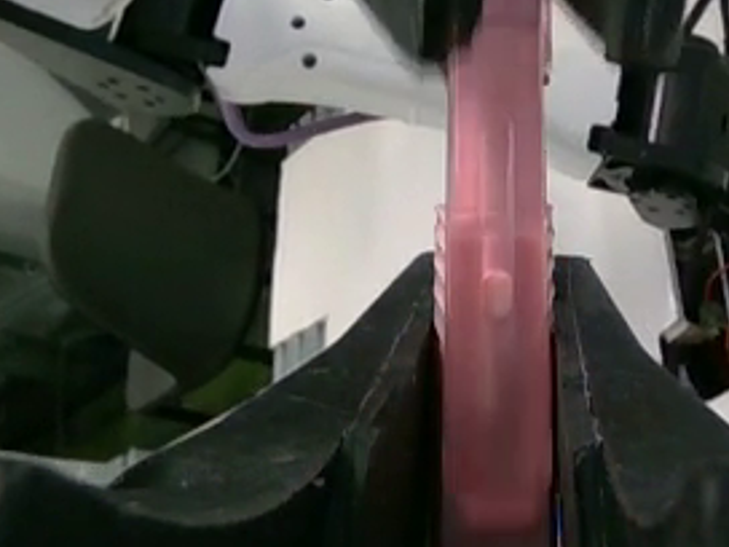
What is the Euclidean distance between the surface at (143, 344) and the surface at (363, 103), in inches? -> around 55.2 in
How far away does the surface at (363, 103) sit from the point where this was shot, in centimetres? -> around 51.1 cm
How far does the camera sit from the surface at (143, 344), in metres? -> around 1.853 m
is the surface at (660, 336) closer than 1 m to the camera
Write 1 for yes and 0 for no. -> 1
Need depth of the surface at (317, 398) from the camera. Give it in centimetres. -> around 9.6 cm
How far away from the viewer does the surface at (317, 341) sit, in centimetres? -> around 95.7 cm
